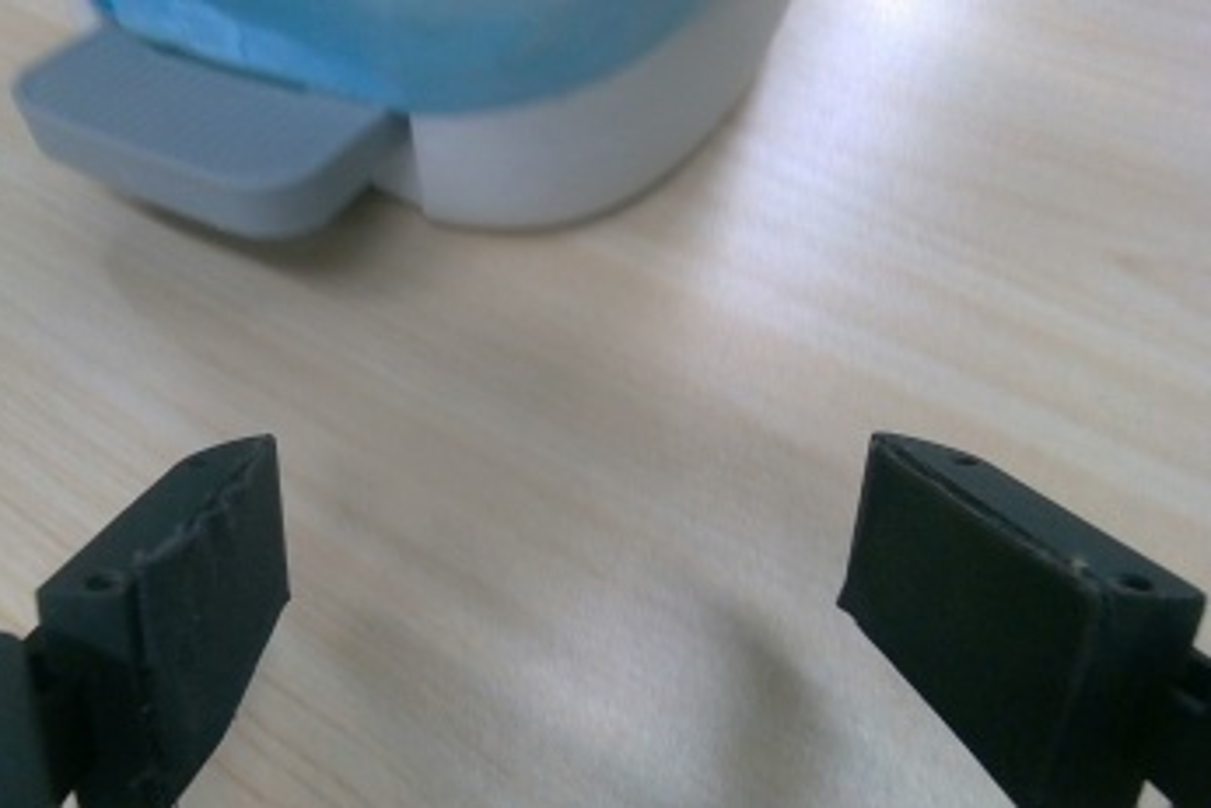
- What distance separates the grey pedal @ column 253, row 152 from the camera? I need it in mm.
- About 129mm
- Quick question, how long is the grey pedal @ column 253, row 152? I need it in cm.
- About 6.8cm
